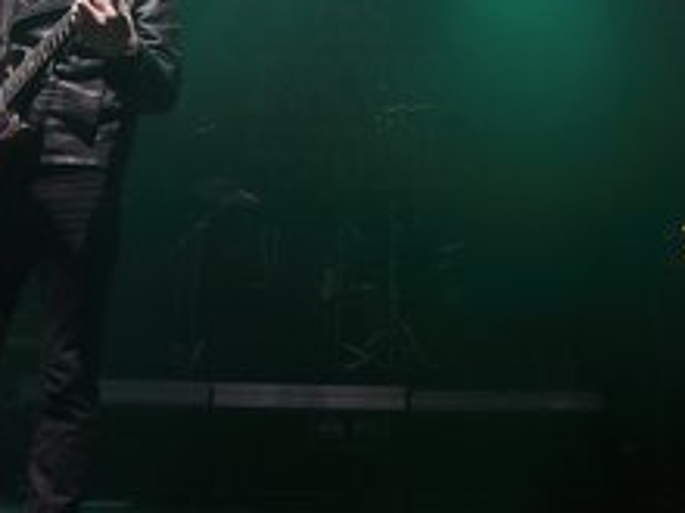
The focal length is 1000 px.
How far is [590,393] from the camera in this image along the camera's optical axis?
5.42m

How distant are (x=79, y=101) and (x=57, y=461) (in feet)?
2.94

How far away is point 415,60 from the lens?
25.4 feet

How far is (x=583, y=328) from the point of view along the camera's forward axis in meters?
6.38

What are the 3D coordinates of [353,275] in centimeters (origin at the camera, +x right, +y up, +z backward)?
(10, -11, -686)

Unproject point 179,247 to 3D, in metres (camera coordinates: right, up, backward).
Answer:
(-1.08, 0.09, -7.07)

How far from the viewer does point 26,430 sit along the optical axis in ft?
19.5

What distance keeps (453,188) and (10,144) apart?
4619 millimetres

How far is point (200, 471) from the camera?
18.9ft

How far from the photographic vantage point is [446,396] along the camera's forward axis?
5502 millimetres

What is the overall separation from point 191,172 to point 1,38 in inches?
194

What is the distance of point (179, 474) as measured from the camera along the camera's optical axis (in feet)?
19.0

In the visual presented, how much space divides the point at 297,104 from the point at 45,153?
16.1 feet

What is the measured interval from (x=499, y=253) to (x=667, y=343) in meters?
1.34

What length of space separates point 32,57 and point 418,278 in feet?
14.2

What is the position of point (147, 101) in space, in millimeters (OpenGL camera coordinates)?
(-493, 411, -2661)

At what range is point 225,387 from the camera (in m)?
5.70

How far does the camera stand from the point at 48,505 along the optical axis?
8.76ft
